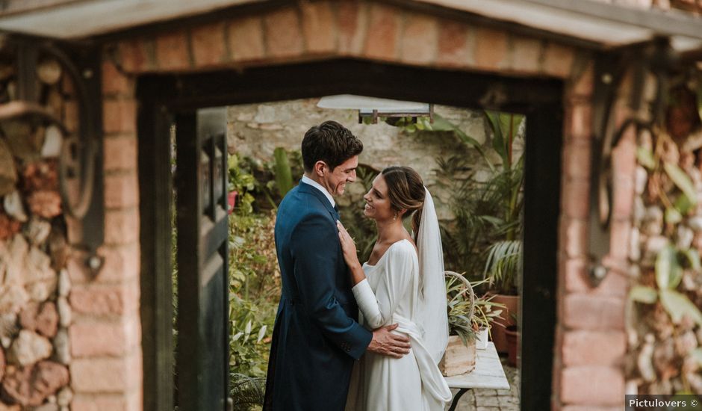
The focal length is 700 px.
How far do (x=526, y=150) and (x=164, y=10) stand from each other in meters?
1.30

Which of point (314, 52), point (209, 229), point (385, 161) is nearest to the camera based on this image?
point (314, 52)

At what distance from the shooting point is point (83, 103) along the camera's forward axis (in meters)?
2.26

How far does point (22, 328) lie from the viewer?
7.74ft

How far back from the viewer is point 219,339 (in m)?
3.37

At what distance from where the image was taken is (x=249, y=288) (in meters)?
7.45

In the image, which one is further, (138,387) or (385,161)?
(385,161)

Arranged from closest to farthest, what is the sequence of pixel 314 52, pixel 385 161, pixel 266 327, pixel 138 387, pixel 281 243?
pixel 314 52 < pixel 138 387 < pixel 281 243 < pixel 266 327 < pixel 385 161

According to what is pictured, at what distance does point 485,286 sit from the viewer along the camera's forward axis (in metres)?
7.62

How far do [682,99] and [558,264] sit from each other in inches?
26.5

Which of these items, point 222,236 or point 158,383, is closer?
point 158,383

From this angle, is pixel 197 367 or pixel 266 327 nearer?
pixel 197 367

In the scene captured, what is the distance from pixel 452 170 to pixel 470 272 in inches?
50.1

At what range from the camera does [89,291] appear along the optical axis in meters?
2.39

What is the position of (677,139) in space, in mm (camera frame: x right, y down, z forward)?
(1072, -217, 2297)

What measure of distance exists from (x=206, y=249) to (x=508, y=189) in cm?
500

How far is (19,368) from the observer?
236 centimetres

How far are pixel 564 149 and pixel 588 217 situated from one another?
24cm

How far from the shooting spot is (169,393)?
2641 millimetres

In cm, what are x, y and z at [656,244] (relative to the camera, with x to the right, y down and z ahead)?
(99, 13, 228)

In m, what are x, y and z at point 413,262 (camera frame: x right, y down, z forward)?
(0.35, 0.32, 3.88)

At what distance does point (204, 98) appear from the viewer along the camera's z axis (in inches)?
97.7

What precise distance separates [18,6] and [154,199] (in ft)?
2.68
